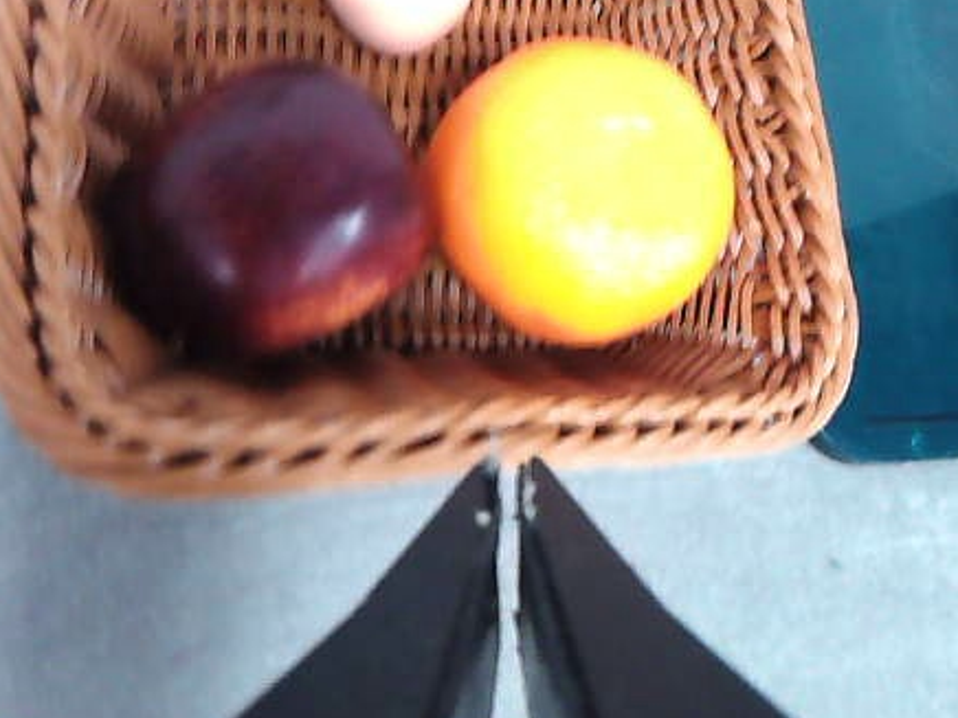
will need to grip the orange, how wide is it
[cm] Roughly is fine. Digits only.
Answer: 7
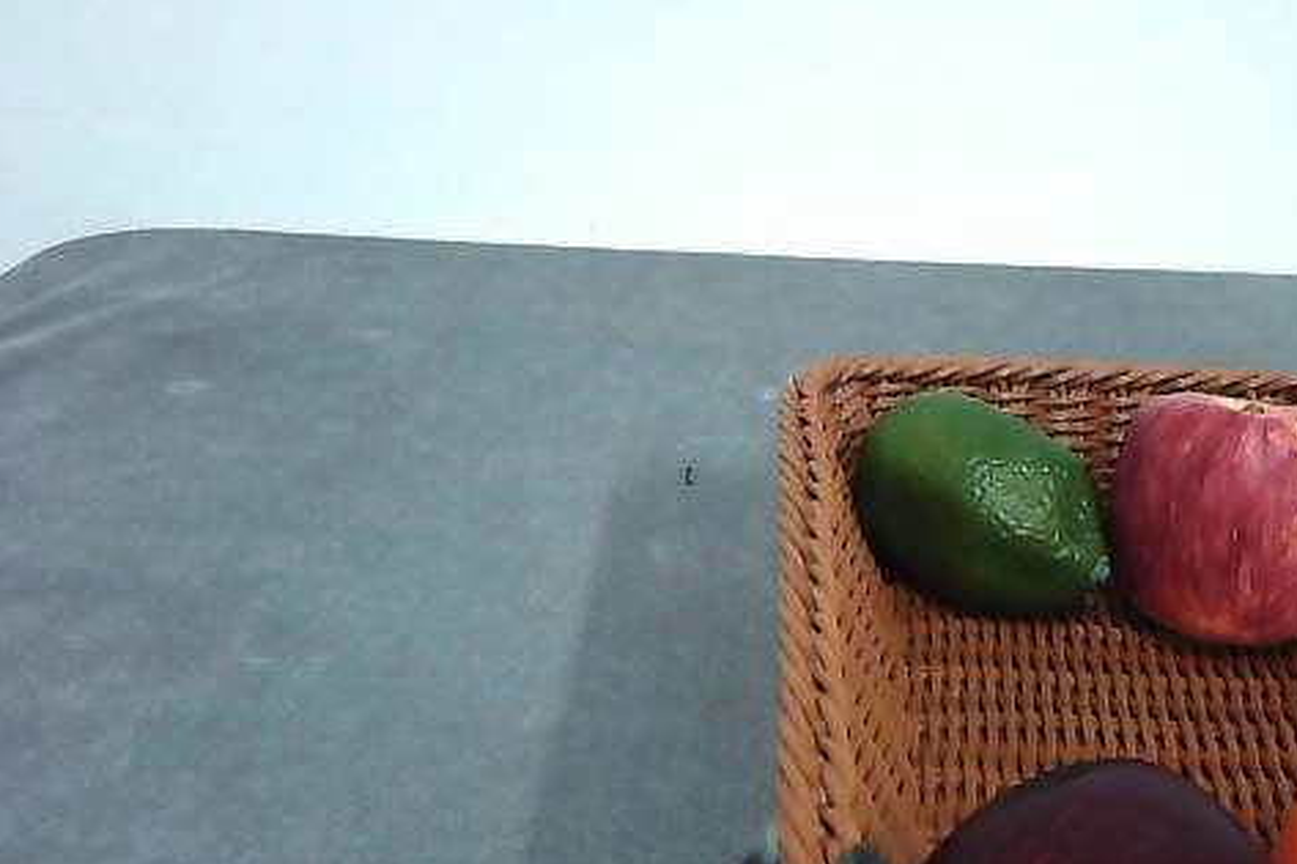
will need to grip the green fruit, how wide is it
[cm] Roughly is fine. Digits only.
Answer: 6
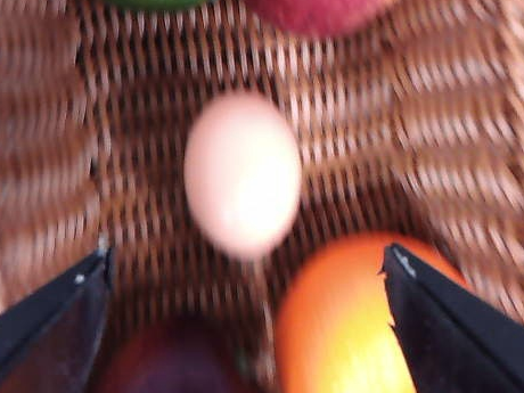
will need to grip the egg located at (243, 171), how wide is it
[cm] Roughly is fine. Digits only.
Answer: 4
